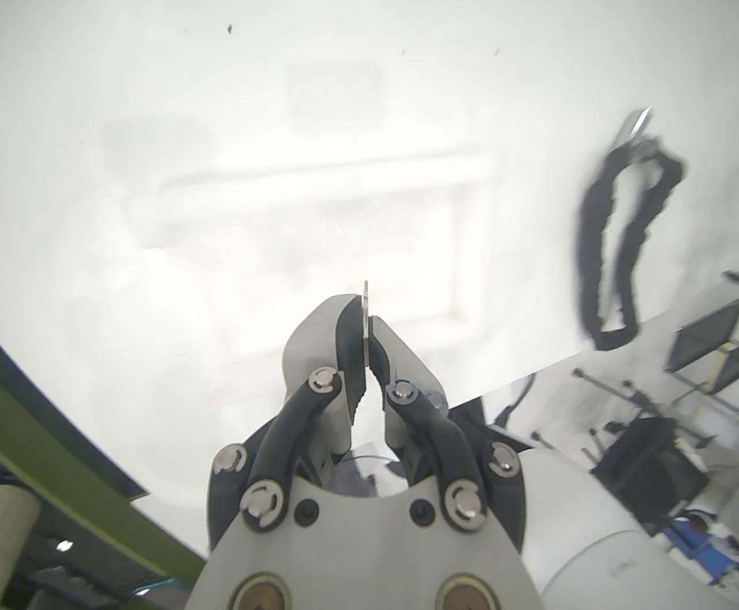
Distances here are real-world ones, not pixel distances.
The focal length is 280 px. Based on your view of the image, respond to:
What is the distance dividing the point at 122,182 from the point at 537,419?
6.645 ft

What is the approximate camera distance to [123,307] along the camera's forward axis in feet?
0.674

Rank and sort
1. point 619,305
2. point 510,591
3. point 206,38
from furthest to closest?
1. point 619,305
2. point 206,38
3. point 510,591

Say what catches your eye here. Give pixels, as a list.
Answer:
- thin flat metal key (365, 315)

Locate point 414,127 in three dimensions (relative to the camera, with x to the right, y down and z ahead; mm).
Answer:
(40, -147, 211)

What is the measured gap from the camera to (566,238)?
29.5 cm

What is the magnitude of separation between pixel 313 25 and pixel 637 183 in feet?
1.201

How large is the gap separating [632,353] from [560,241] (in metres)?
1.975

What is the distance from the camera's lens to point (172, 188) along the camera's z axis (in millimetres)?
188

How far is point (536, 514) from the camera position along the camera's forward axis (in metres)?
0.400

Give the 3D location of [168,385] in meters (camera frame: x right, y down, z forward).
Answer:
(-0.175, 0.062, 0.240)

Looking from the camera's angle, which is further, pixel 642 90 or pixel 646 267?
pixel 646 267

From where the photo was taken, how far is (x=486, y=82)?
0.209 metres

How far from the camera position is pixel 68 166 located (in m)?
0.167

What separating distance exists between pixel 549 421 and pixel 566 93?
193.9 centimetres

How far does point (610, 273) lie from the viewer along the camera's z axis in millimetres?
336

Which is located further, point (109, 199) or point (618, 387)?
point (618, 387)

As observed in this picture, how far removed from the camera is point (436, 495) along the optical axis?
0.061m
